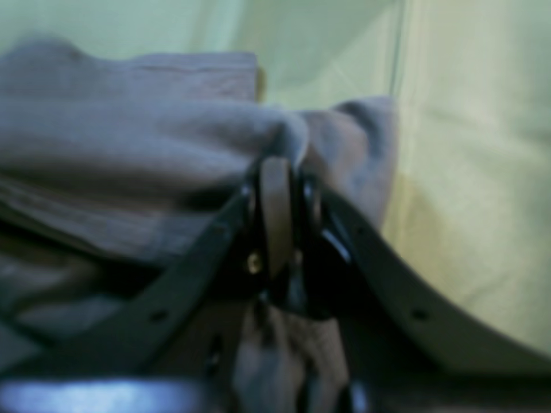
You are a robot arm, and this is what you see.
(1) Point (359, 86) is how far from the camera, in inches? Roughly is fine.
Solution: 8 in or so.
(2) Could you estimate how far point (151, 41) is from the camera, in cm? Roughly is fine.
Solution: Close to 23 cm.
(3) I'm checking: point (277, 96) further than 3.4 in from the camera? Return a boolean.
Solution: True
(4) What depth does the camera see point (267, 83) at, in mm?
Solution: 214 mm from the camera.
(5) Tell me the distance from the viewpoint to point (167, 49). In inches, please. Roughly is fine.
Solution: Roughly 9 in.
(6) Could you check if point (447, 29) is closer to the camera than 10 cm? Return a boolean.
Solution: False
